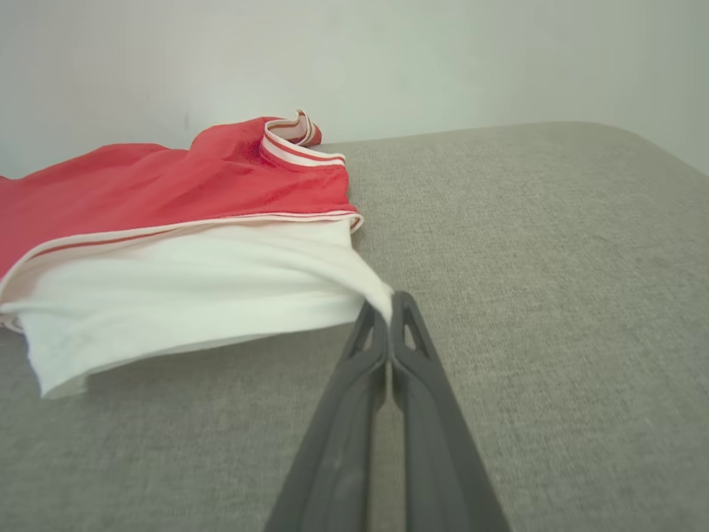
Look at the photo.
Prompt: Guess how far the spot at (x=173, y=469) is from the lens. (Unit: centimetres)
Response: It's about 11.7 cm away.

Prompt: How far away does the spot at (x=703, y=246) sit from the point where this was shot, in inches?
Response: Roughly 6.6 in from the viewpoint.

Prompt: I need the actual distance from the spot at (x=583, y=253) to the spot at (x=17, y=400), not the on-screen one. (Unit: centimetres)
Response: It comes to 25.4 cm.

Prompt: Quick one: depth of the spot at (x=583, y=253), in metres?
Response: Estimated at 0.172 m.

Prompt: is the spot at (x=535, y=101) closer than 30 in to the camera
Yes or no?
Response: yes

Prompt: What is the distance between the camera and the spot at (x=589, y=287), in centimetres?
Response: Roughly 15.3 cm from the viewpoint.

